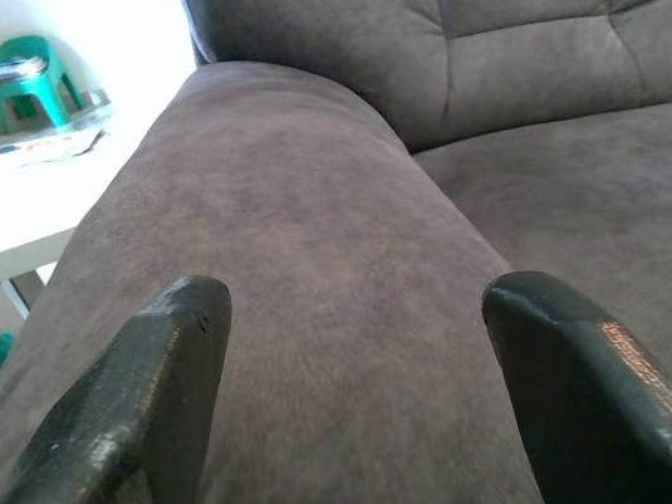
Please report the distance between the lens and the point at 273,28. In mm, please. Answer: Approximately 607 millimetres.
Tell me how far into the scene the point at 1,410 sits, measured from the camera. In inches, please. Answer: Approximately 7 inches.
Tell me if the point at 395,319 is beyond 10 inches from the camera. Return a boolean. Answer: False
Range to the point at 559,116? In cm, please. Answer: Approximately 68 centimetres.
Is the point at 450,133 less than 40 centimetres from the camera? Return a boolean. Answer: False
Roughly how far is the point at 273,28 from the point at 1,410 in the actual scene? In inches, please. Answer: Approximately 21 inches.
